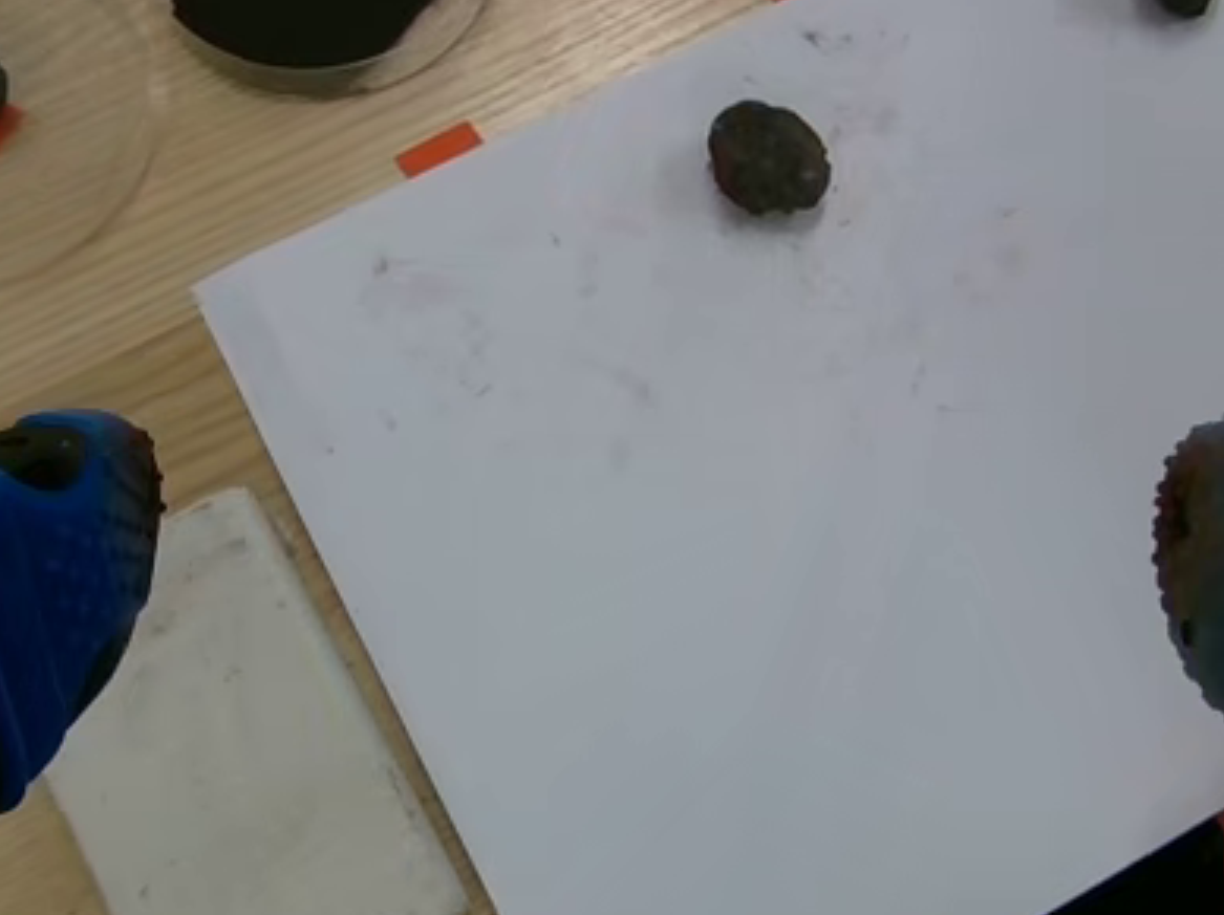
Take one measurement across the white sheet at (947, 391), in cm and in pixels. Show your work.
Real span ≈ 21.0 cm
Edges: (758, 11), (1170, 839)
Apparent span = √((1170 - 758)² + (839 - 11)²) = 925 px
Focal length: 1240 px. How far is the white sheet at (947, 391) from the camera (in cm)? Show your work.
Distance = focal length · real span / apparent span = 1240 · 21.0 / 925 = 28.2 cm
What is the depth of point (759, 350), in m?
0.28
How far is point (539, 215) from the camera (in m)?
0.29
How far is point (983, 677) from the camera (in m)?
0.26
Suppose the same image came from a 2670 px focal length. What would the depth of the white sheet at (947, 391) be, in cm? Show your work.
Distance = focal length · real span / apparent span = 2670 · 21.0 / 925 = 60.6 cm
